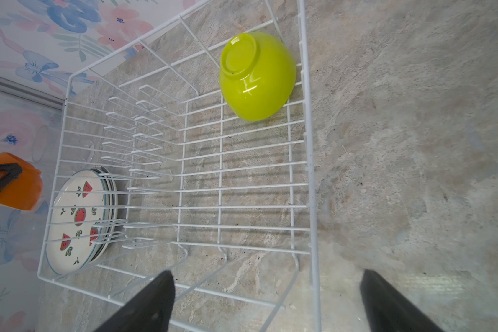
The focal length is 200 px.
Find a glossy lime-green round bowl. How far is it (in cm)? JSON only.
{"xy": [258, 69], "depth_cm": 23.4}
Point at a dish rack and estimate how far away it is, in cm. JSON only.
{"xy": [178, 151], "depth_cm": 38.3}
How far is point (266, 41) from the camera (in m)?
0.24
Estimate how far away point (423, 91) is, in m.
0.22
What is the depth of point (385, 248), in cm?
21.7
